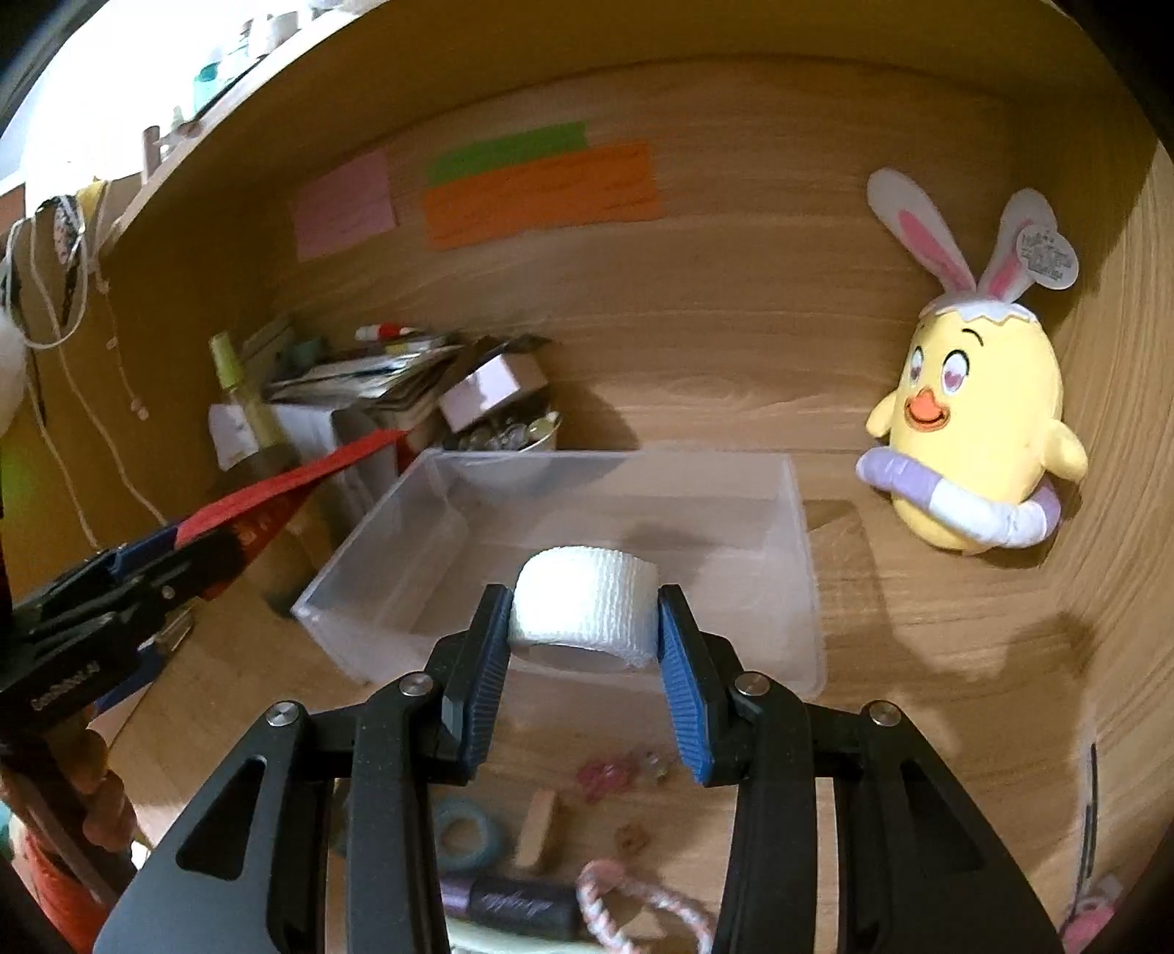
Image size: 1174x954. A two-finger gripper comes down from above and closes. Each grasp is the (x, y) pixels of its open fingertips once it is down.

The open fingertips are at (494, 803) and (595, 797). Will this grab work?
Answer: No

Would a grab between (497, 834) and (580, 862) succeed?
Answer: Yes

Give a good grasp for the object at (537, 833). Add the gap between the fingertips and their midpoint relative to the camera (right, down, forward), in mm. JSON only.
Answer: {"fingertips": [[486, 816], [601, 849]], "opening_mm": 58, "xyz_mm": [-18, 160, 163]}

